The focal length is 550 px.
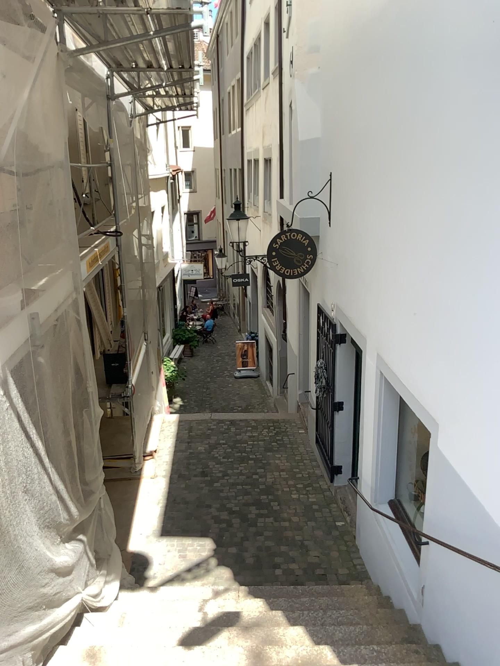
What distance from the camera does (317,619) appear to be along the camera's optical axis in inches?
161

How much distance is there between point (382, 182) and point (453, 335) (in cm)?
163

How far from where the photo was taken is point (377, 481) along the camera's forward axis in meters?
4.91

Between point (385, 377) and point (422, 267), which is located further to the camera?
point (385, 377)

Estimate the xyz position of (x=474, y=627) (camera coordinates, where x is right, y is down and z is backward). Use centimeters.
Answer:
(116, 154, -289)

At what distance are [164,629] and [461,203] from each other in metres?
3.30

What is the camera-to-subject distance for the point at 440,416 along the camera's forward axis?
3248mm

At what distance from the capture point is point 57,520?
3229mm

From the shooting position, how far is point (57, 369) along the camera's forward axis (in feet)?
11.4

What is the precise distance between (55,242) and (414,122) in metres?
2.38

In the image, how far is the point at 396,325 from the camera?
4031 millimetres

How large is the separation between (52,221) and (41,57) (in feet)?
3.14

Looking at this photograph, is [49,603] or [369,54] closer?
[49,603]

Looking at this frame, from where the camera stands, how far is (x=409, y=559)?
3979 millimetres

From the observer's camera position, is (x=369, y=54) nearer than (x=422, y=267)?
No

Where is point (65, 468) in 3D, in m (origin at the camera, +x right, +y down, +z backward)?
(-1.16, 0.85, -3.44)

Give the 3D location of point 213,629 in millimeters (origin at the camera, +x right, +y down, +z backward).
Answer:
(-256, 2038, -3781)

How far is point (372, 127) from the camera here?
438cm

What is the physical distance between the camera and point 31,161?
116 inches

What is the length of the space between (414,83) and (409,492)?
2994 mm

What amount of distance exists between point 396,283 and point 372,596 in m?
2.64
